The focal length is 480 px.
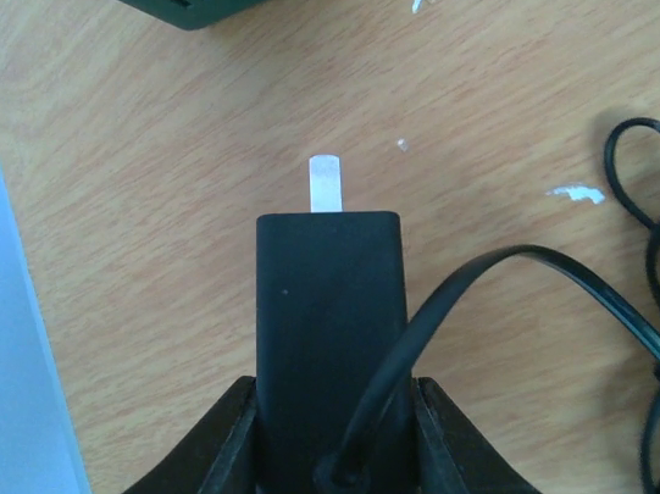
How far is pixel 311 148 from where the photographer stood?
13.2 centimetres

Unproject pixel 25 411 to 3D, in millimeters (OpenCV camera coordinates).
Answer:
(-147, 79, 232)

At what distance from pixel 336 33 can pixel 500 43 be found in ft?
0.144

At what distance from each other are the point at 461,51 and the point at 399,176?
0.033 metres

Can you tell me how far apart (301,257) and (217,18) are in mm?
93

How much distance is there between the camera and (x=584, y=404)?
0.333 feet

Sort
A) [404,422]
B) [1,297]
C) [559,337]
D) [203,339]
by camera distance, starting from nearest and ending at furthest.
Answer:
[404,422]
[559,337]
[203,339]
[1,297]

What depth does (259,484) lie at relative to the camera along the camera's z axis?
0.080 m

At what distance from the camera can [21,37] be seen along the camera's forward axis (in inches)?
7.90

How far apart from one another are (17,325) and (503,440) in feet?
0.772

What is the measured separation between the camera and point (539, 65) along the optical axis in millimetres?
103

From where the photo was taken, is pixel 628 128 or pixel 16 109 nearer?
pixel 628 128

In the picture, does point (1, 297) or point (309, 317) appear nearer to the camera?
point (309, 317)

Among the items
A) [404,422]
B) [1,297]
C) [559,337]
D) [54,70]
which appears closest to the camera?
[404,422]

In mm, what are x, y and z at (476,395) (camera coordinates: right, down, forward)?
(35, 35, 113)

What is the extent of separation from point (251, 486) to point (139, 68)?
0.465ft

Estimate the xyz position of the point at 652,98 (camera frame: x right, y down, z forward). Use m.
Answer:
(0.064, -0.030, 0.093)

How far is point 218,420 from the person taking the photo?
75 millimetres

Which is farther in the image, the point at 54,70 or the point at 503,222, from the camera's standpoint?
the point at 54,70

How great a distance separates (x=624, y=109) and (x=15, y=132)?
0.742 feet

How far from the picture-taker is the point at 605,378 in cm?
9.9

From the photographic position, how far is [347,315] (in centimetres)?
8.5

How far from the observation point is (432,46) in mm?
114
